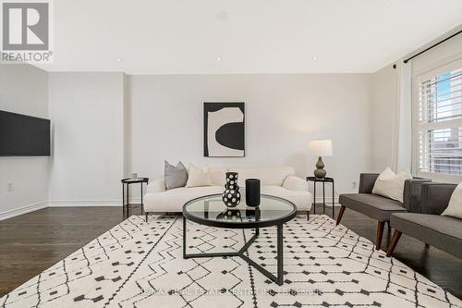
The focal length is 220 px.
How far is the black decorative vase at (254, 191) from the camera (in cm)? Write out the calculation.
Endpoints: (252, 178), (253, 207)
Actual size ≈ 26.8 cm
Size in the image = √((253 − 252)² + (207 − 178)²) = 29 px
Depth = focal length × actual size ÷ size in the image = 220 × 26.8 ÷ 29 = 203.3 cm
